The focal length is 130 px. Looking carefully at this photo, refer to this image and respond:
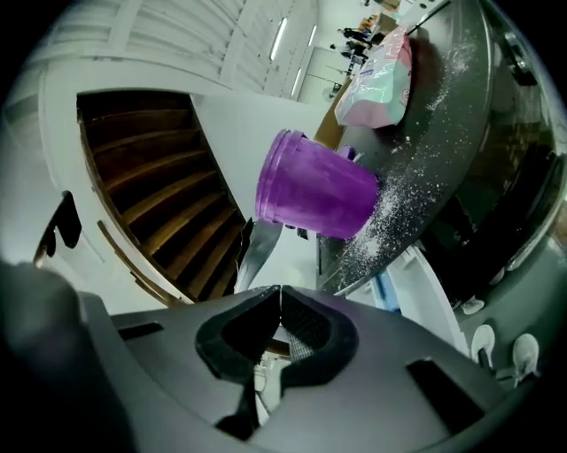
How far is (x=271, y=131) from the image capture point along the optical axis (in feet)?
4.267

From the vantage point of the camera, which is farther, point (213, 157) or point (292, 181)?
point (213, 157)

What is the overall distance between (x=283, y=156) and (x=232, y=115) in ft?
5.351

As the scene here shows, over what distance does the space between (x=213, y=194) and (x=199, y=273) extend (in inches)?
35.70

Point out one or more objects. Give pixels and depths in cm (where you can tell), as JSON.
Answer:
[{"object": "drawer", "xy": [424, 283]}, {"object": "tub", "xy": [314, 189], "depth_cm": 16.9}]

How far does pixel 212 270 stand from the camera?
1232 mm

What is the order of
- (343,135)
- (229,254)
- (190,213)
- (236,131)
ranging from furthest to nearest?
(229,254) > (236,131) > (190,213) > (343,135)

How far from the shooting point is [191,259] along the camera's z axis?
1.039 meters

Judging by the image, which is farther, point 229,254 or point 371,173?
point 229,254

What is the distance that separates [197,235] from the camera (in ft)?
3.999

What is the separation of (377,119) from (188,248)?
4.765ft

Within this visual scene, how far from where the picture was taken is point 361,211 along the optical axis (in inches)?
6.77

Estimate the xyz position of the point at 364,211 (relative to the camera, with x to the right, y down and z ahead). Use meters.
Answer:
(0.114, -0.015, 0.170)

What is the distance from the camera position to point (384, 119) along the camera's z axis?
0.142 meters

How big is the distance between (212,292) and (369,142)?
166.3 centimetres

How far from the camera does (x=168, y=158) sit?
945 millimetres

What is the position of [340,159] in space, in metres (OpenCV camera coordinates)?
(0.084, -0.090, 0.176)

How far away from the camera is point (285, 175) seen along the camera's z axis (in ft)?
0.527
